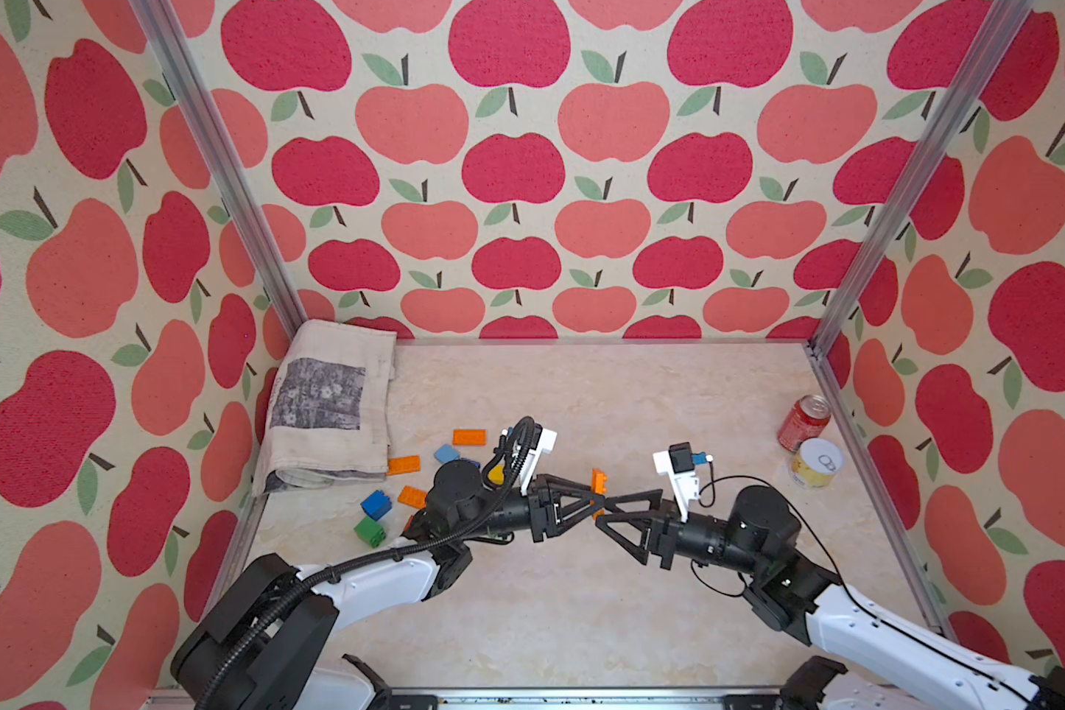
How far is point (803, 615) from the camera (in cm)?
57.4
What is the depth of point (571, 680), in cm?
79.0
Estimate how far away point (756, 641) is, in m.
0.820
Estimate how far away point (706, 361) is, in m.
1.212
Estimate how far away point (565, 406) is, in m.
1.126
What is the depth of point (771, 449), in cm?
105.4
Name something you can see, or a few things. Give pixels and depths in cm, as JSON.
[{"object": "red soda can", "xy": [806, 420], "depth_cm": 96.8}, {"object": "folded beige towel", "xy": [325, 422], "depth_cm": 101.9}, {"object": "yellow tin can", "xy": [816, 461], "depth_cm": 96.1}, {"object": "dark blue lego brick", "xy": [375, 504], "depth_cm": 95.2}]
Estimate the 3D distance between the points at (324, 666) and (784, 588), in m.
0.502
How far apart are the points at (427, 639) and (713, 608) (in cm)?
45.2
